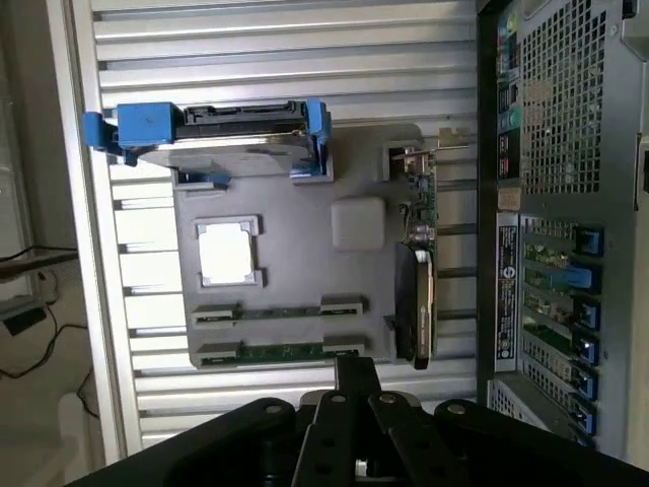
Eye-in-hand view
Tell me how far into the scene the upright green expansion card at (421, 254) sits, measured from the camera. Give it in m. 0.287 m
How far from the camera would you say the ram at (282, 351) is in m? 0.355 m
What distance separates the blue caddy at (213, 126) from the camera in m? 0.198 m
